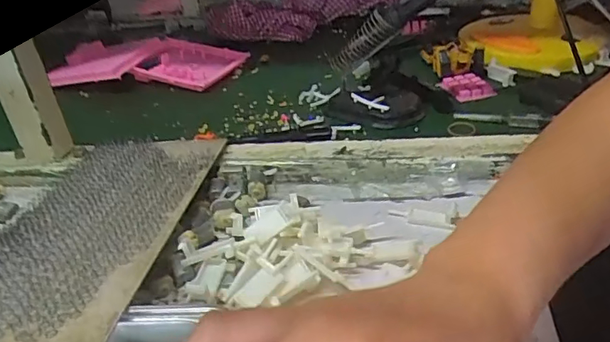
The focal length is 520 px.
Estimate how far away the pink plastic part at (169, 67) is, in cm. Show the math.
Edges: (66, 57), (243, 63)
True size: about 27.3 cm
Apparent size = sqrt((243 - 66)^2 + (63 - 57)^2) = 177 px
Distance from the camera = focal length * true size / apparent size = 520 * 27.3 / 177 = 80.2 cm
